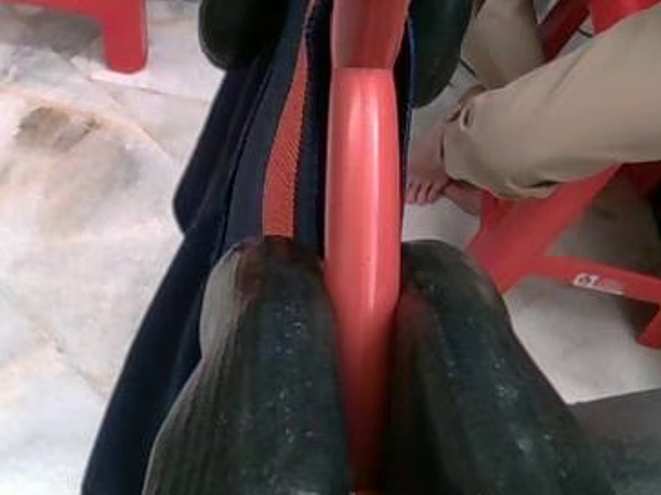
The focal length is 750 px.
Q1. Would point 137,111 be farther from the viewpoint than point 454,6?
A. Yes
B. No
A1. A

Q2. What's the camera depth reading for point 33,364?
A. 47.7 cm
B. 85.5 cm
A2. B

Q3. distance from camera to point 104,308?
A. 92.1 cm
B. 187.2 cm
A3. A

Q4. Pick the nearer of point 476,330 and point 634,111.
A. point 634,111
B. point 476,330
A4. B

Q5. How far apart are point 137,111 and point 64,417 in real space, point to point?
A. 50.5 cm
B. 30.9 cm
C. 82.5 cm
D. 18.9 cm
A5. A

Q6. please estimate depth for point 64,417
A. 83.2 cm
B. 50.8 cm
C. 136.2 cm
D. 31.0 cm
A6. A

